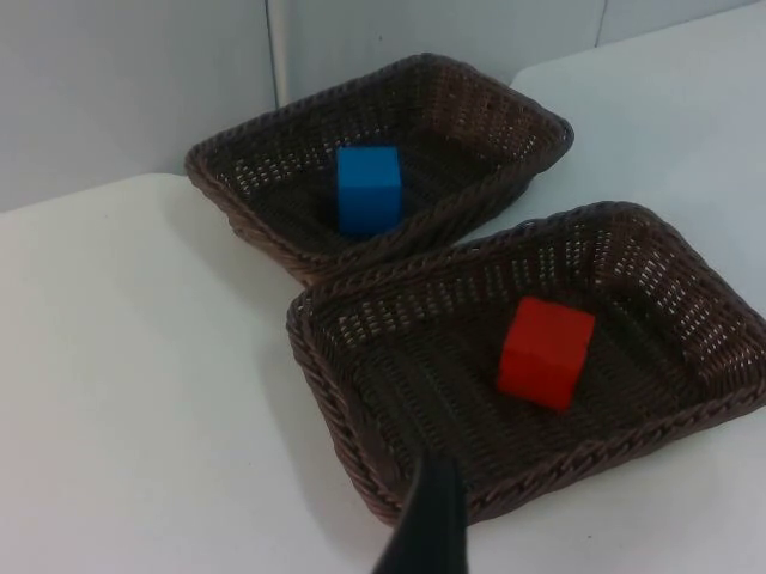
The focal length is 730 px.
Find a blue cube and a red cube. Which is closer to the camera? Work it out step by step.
Blue cube: at (368, 170), depth ≈ 57.8 cm
Red cube: at (548, 335), depth ≈ 47.5 cm
Compare the depths: 47.5 < 57.8
Answer: red cube
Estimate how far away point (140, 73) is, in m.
0.617
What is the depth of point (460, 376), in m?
0.513
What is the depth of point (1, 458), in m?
0.474
